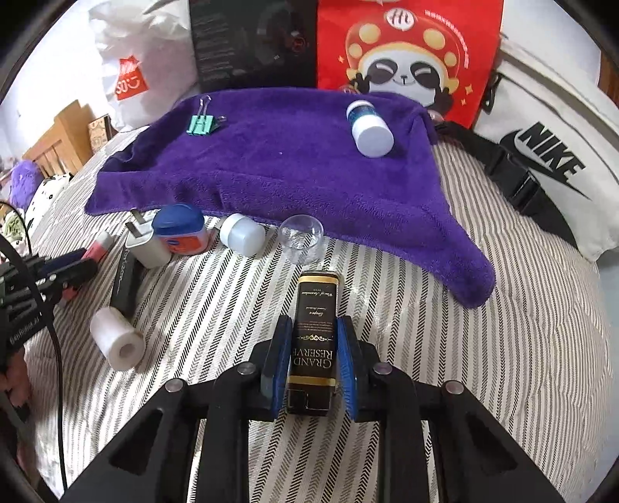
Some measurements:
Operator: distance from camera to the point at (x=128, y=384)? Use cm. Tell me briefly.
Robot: Roughly 10.0 cm.
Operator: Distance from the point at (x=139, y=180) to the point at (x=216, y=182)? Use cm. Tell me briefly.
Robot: It's about 8.7 cm.
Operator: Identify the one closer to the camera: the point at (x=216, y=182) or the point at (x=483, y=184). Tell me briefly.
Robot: The point at (x=216, y=182) is nearer the lens.
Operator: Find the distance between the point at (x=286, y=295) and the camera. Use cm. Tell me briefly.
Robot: The point at (x=286, y=295) sits about 13.8 cm away.
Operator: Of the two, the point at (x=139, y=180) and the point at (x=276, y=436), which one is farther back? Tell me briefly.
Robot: The point at (x=139, y=180) is the farther one.
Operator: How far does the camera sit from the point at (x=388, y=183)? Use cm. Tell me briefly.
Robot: 18.8 cm from the camera.
